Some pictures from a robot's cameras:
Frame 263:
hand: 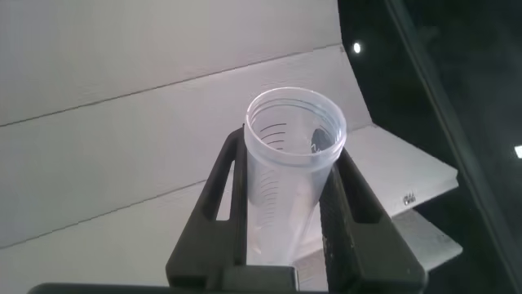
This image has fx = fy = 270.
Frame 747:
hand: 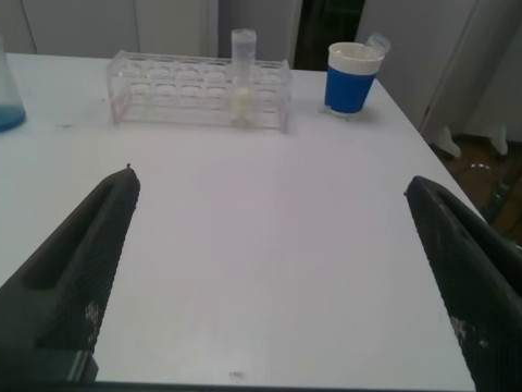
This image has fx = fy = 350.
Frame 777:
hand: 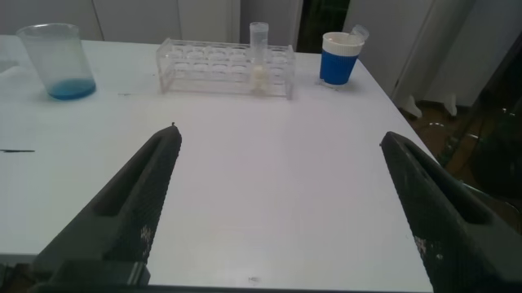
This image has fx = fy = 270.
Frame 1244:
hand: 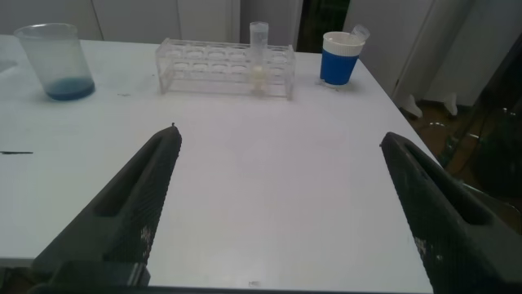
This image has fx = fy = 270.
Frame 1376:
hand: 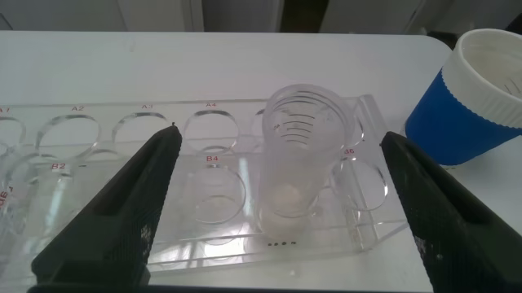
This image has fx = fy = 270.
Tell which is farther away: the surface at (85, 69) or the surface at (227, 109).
the surface at (85, 69)
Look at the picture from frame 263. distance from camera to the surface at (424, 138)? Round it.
2.4 m
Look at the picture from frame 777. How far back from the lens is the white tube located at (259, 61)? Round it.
0.5 m
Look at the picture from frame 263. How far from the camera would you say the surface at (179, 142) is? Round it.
1.0 m
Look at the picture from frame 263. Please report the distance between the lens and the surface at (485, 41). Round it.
2.1 m
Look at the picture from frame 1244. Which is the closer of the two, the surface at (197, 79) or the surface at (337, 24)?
the surface at (197, 79)
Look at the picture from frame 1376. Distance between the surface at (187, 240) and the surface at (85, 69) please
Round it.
0.2 m
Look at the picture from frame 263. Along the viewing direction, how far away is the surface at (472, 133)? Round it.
2.3 m
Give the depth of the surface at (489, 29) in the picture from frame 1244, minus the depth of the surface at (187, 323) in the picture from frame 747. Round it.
1.3 m
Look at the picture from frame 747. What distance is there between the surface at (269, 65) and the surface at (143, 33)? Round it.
1.0 m
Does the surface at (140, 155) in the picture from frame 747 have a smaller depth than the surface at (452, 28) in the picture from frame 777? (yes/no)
yes
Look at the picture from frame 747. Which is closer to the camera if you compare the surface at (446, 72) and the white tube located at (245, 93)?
the white tube located at (245, 93)
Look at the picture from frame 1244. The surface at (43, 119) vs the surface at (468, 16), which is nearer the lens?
the surface at (43, 119)
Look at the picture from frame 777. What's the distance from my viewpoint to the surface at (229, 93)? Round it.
0.5 m
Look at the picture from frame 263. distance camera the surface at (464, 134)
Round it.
2.3 m
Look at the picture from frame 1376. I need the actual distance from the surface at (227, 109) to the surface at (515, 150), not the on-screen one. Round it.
0.3 m
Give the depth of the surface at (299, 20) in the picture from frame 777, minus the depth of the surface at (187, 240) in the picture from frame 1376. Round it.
1.0 m
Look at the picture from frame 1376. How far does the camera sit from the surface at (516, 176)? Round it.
0.2 m
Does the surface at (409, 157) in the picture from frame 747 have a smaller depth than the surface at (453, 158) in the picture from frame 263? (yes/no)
yes
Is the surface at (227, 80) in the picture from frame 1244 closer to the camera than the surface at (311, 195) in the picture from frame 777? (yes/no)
no
